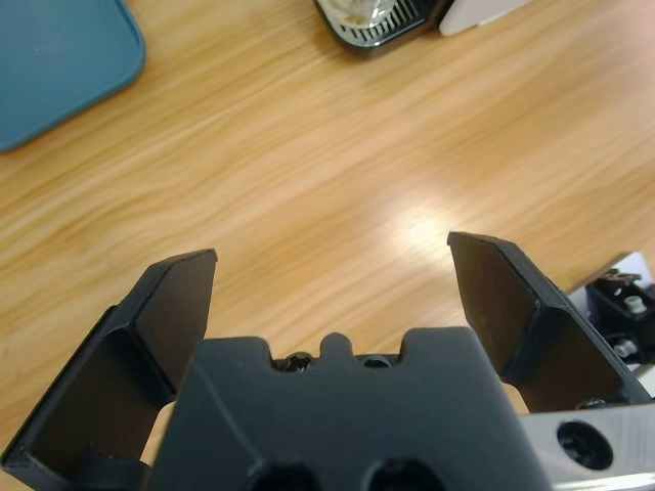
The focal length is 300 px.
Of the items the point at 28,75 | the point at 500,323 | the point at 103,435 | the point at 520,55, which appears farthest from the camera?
the point at 520,55

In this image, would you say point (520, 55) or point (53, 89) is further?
point (520, 55)

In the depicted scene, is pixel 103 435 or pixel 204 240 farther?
pixel 204 240

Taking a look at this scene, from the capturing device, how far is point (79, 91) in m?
0.245

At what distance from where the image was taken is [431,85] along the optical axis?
0.279 metres

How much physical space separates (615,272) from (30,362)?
0.547 metres

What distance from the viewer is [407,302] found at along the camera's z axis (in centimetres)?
28.8

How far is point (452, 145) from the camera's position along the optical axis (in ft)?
0.933

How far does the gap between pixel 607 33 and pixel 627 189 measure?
162mm

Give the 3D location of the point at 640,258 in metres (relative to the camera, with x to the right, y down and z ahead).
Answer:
(0.311, -0.007, 0.301)

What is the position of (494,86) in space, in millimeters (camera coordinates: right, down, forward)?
(152, -169, 285)

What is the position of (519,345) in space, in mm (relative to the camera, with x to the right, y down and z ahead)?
(50, 22, 82)

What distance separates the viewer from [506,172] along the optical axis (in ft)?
0.956

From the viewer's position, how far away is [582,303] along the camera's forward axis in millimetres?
300

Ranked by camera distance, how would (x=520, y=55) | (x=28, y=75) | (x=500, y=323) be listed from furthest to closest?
(x=520, y=55) > (x=28, y=75) > (x=500, y=323)

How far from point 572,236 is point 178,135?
38.3 centimetres

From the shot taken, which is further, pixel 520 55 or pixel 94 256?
pixel 520 55

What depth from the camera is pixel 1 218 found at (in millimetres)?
246

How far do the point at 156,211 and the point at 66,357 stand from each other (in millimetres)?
148

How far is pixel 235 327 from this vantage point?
0.896ft

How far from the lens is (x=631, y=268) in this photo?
0.984 feet

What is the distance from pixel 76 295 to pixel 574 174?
0.476m

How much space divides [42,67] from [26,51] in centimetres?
2.1
